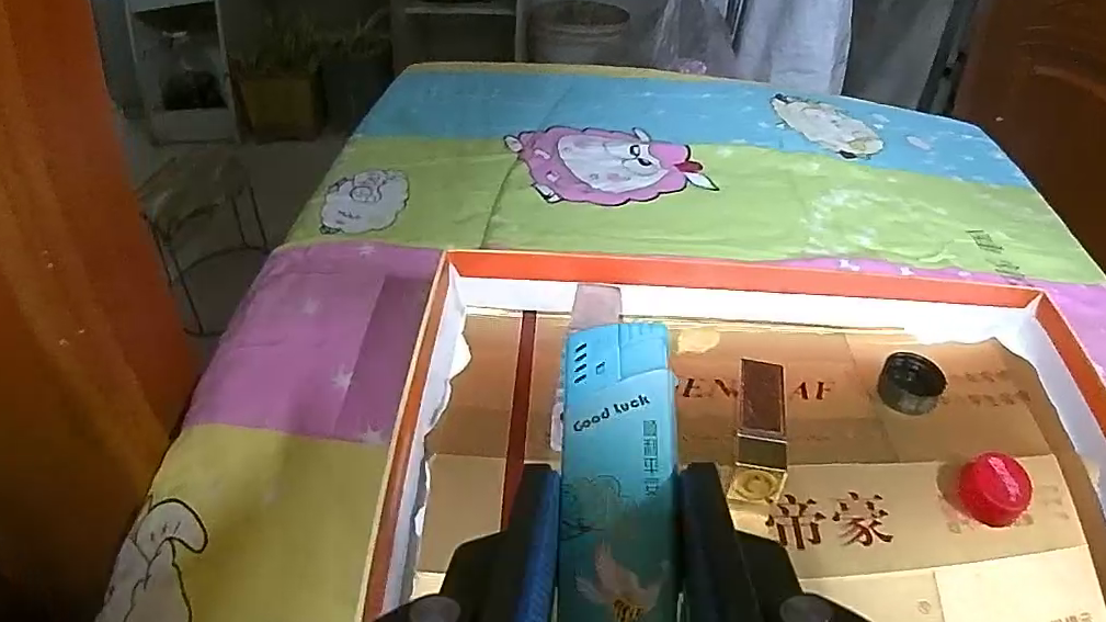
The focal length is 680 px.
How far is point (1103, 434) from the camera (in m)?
0.250
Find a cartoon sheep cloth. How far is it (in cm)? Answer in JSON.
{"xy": [572, 164], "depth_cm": 42.0}
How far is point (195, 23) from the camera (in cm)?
151.1
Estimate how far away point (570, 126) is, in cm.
45.9
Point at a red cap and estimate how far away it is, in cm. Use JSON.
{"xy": [992, 485], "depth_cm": 22.9}
